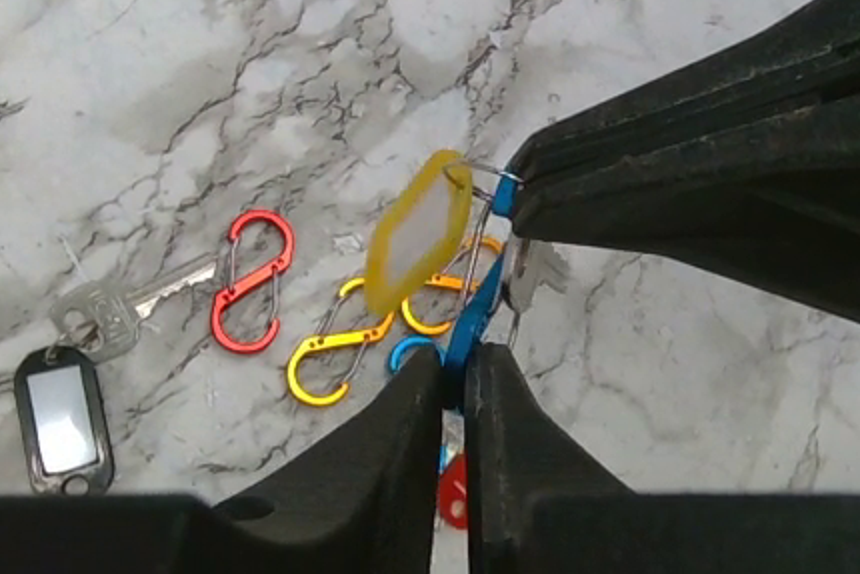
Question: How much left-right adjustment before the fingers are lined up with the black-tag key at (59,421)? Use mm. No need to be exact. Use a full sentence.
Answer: Measured sideways from the fingers, the position of the black-tag key at (59,421) is 121 millimeters to the left.

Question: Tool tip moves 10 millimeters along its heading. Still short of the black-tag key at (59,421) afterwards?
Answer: Yep

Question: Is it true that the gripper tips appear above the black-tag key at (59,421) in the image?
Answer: Yep.

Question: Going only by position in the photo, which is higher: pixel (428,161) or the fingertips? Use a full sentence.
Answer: Pixel (428,161) is higher in the photo.

